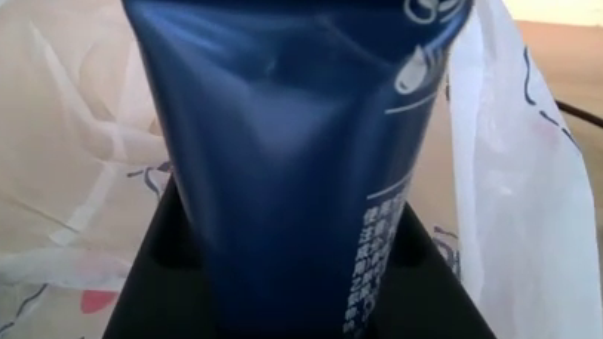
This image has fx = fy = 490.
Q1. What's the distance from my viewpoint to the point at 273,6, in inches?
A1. 1.8 in or so.

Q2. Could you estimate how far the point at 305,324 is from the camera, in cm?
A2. The camera is 6.8 cm from the point at 305,324.

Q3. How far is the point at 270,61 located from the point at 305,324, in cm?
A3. Best guess: 3.8 cm.

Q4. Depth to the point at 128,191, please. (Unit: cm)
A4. 21.6 cm or so.

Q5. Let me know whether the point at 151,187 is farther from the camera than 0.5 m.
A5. No.

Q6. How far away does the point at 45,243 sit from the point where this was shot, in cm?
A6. About 18.3 cm.

